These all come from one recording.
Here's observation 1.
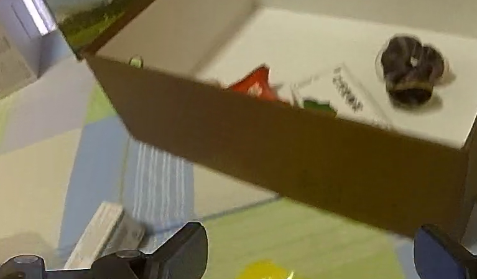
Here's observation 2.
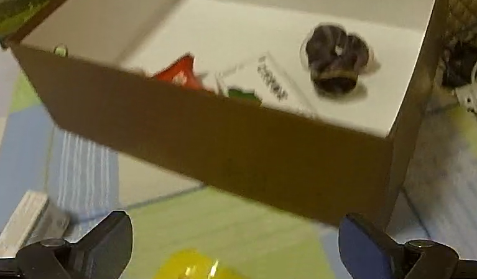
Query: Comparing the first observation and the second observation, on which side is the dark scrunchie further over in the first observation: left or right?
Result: right
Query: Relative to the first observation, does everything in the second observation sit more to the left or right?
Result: left
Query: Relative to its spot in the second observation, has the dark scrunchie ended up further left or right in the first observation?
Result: right
